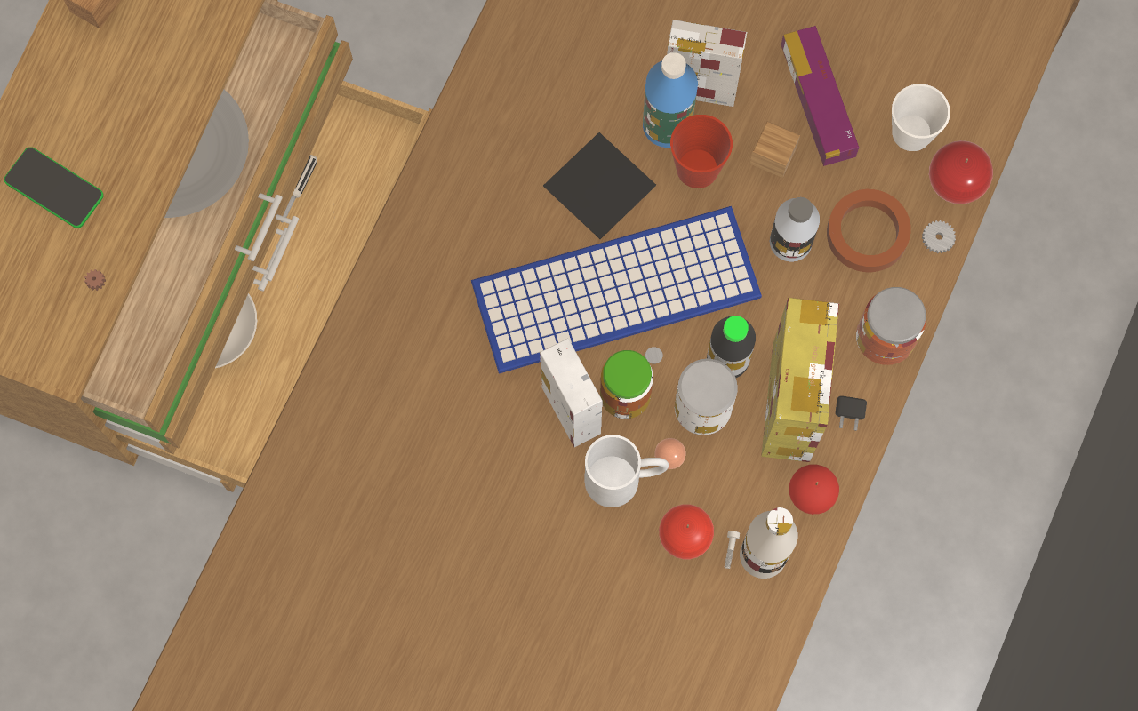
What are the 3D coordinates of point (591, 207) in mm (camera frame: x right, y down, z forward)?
(30, -196, 2810)

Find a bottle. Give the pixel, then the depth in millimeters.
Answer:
(768, 543), 2520 millimeters

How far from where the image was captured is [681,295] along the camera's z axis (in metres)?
2.763

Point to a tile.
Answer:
(599,185)

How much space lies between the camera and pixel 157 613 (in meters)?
3.579

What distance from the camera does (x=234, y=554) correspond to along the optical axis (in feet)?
8.833

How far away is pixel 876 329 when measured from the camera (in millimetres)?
2656

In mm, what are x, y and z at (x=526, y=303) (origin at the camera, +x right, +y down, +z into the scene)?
(-55, -68, 2761)

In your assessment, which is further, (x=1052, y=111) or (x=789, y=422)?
(x=1052, y=111)

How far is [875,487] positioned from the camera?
363.2 centimetres

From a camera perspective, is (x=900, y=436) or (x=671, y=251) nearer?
(x=671, y=251)

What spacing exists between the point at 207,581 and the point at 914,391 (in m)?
1.467

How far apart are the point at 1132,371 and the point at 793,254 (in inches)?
35.96

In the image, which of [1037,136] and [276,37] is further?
[1037,136]

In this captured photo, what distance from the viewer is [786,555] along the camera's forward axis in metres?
2.549

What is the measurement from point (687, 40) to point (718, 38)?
4.0 centimetres

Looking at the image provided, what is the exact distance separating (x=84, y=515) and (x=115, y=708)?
13.23 inches

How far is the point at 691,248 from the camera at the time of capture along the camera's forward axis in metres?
2.781

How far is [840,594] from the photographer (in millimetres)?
3583
